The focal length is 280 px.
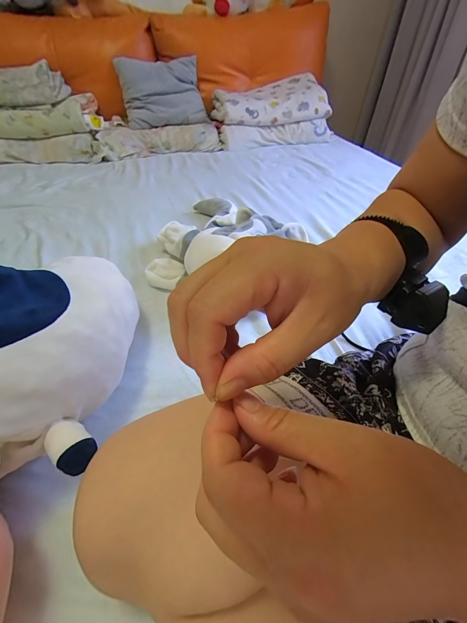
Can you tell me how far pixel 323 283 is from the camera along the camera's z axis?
0.130 meters

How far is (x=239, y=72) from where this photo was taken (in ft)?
5.231

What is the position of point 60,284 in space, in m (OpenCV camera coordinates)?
(-0.215, -0.033, 0.348)

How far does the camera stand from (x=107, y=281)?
40.5 centimetres

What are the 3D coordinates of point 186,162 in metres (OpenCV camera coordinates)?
(-0.207, -0.654, 1.234)

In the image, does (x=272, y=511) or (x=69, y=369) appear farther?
(x=69, y=369)

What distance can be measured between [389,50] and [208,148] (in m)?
1.705

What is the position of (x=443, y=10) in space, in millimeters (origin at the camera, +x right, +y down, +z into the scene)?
(1150, -1648, 1534)

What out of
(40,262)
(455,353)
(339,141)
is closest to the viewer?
(455,353)

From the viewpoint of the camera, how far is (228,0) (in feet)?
4.991

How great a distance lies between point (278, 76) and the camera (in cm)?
166.2

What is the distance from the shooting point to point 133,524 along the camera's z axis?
0.191m

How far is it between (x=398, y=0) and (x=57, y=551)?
2.993 meters

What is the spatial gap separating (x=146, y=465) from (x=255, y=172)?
1.161 metres

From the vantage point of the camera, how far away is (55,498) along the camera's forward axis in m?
0.301

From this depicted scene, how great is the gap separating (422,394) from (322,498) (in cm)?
20.8

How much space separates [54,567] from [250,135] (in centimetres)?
160.6

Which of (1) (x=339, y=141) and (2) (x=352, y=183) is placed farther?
(1) (x=339, y=141)

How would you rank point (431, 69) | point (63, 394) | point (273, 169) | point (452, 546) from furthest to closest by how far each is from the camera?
1. point (431, 69)
2. point (273, 169)
3. point (63, 394)
4. point (452, 546)

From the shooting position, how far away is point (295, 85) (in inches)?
58.72

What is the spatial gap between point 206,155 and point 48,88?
2.464 feet

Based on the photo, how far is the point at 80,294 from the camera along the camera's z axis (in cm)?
34.4

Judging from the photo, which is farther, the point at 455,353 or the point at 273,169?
the point at 273,169
